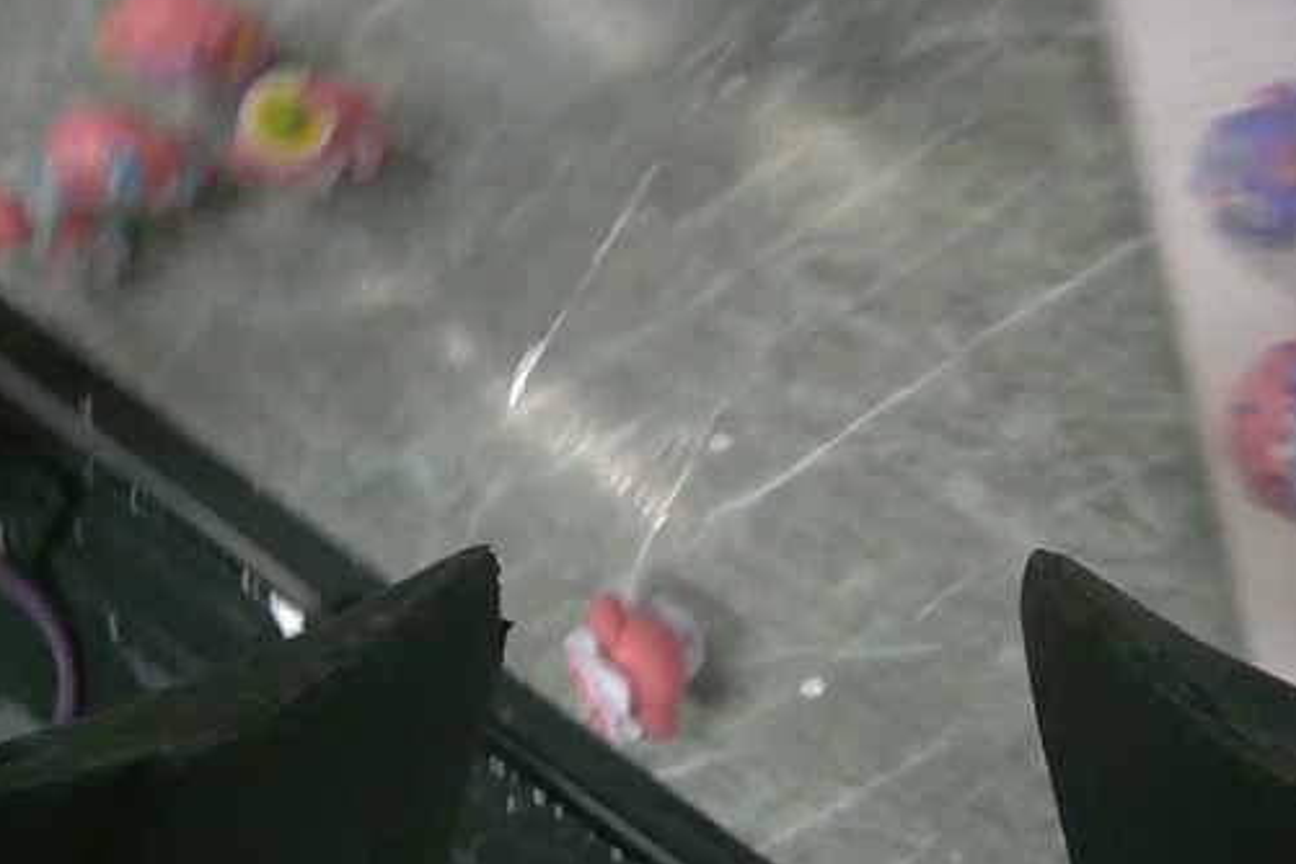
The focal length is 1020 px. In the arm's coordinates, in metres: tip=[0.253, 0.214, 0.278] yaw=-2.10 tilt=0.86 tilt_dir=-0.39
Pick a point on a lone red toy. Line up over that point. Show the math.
Lone red toy: at (632, 663)
Going straight down, the gripper lands at: (897, 477)
Offset right in the image ≈ -0.092 m
Offset up in the image ≈ -0.067 m
Image right, in the arm's axes = (cos(yaw), sin(yaw)) = (cos(-2.10), sin(-2.10)) = (-0.505, -0.863)
Image up, in the arm's axes = (-sin(yaw), cos(yaw)) = (0.863, -0.505)
Move = offset right × image right + offset up × image up = -0.092 × (-0.505, -0.863) + (-0.067) × (0.863, -0.505) = (-0.011, 0.113) m
New position = tip + move = (0.253, 0.214) + (-0.011, 0.113) = (0.242, 0.327) m
Distance to move = √((-0.011)² + 0.113²) = 0.114 m
Lined up before the move (within 0.02 m)? 0.114 ≥ 0.02, so no
